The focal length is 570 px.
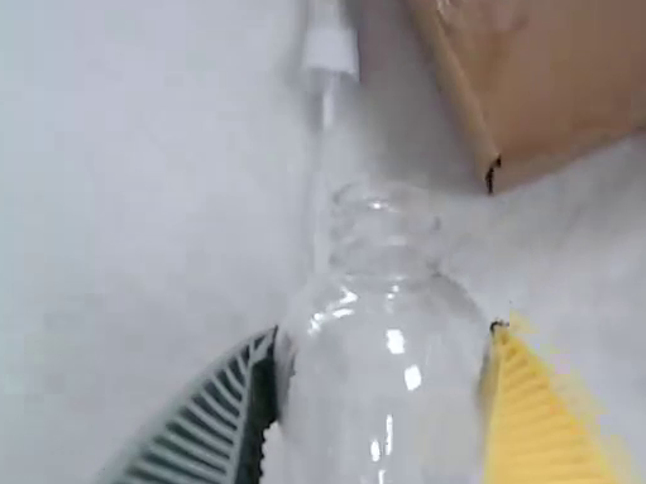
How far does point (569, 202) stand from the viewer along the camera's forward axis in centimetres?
20.5

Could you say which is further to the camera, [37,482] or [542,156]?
[37,482]

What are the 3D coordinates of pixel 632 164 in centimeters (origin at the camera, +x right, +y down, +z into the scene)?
(11.1, -2.8, 20.0)

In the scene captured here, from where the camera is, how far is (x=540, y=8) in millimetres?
208

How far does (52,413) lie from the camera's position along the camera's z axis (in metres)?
0.266

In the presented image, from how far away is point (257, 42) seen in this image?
0.246m

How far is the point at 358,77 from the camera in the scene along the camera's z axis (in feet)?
0.741

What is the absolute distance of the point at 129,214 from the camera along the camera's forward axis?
261 millimetres

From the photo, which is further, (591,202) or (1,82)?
(1,82)

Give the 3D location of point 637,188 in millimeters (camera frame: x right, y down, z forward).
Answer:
(112, -19, 199)

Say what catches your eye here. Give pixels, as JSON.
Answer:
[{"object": "uncapped bottle", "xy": [379, 429]}]

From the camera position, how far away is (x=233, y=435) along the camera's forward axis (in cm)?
9.6

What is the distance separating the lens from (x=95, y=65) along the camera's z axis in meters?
0.270

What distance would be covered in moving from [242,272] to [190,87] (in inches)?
3.33

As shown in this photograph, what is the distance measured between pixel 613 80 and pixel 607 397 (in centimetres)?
11.2

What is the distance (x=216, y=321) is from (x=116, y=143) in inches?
3.70

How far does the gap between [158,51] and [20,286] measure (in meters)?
0.127
